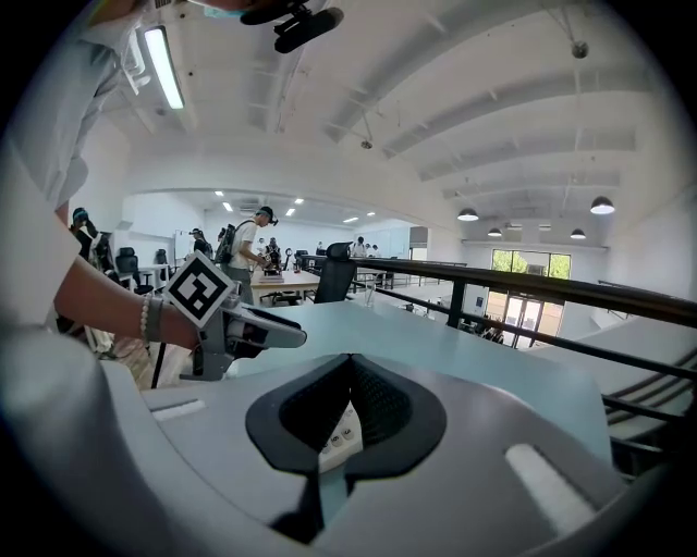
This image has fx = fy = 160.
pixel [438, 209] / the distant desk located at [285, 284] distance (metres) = 5.65
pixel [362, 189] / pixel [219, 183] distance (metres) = 3.01
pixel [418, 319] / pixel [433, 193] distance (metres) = 5.64
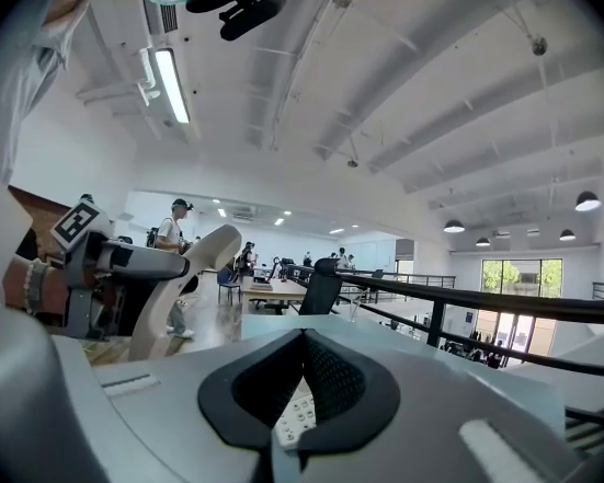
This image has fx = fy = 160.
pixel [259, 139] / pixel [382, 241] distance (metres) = 4.91
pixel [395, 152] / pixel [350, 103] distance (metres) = 1.72
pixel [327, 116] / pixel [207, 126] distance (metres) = 2.27
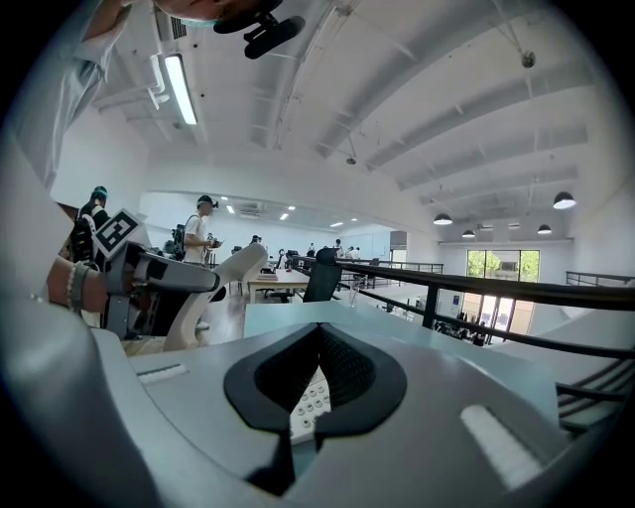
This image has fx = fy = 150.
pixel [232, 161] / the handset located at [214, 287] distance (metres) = 3.83
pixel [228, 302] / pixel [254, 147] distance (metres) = 3.51
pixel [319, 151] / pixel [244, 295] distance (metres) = 3.92
